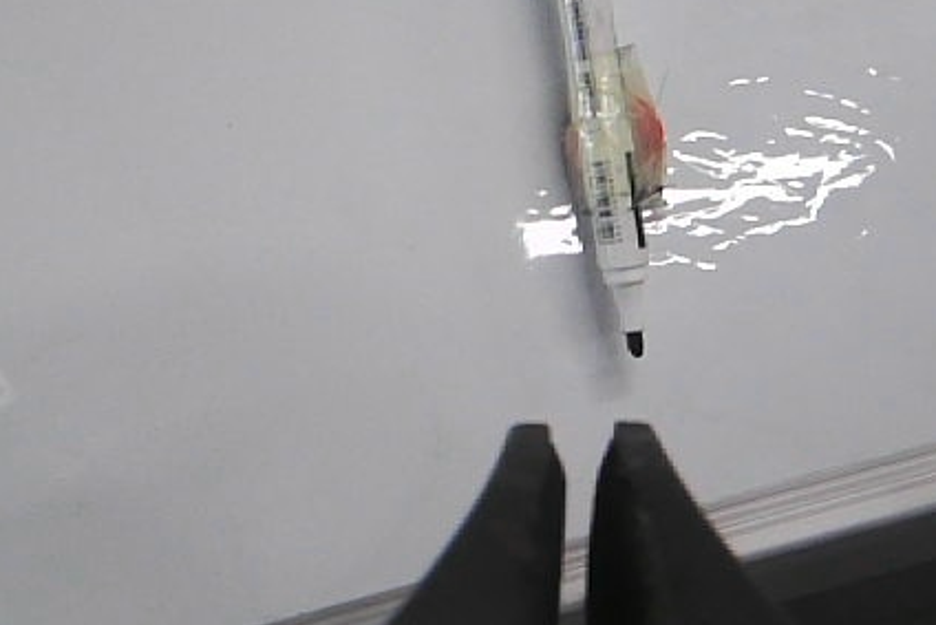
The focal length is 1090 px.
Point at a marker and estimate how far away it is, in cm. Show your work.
Position in the image: (605, 149)
Opposite edges: (572, 121), (629, 115)
Span in pixels = √((629 − 572)² + (121 − 115)²) = 57 px
Physical span ≈ 1.6 cm
Distance = focal length × physical span / span in pixels = 1090 × 1.6 / 57 = 30.6 cm
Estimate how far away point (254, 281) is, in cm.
31.1
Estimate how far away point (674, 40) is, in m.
0.332
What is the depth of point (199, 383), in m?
0.308
